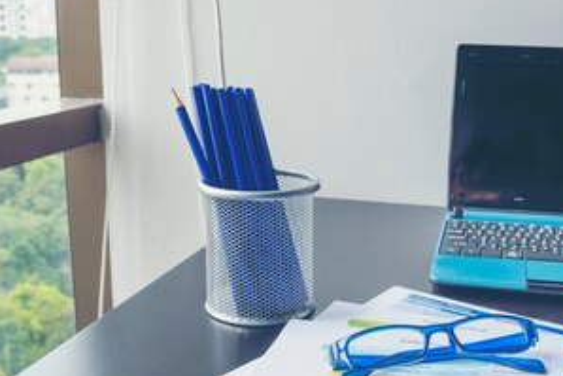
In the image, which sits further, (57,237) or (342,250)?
(57,237)

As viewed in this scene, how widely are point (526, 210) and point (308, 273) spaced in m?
0.36

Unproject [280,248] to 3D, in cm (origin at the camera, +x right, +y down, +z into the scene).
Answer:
(0, 6, 73)

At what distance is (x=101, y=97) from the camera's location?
4.34ft

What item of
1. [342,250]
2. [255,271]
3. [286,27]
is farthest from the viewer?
[286,27]

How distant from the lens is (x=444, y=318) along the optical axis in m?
0.72

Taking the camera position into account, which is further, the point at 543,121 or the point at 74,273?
the point at 74,273

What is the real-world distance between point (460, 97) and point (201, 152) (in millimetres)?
404

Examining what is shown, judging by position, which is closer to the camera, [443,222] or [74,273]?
[443,222]

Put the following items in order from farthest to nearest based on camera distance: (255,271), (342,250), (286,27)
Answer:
(286,27), (342,250), (255,271)

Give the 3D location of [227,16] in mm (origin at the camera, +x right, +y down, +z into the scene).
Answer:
(-82, -267, 1209)

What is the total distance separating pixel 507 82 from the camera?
0.98 metres

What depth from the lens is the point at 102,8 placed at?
129 cm

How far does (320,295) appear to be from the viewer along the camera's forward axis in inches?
31.6

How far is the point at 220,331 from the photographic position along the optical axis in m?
0.73

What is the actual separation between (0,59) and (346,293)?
2.52ft

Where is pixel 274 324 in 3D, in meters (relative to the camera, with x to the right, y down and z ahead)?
(-0.01, 0.13, 0.73)

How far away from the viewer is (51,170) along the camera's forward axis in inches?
51.6

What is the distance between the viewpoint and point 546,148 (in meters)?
0.97

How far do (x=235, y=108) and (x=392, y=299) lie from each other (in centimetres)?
24

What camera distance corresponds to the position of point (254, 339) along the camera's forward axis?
71cm

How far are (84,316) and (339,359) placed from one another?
2.76ft

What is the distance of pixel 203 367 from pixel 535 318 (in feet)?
1.03
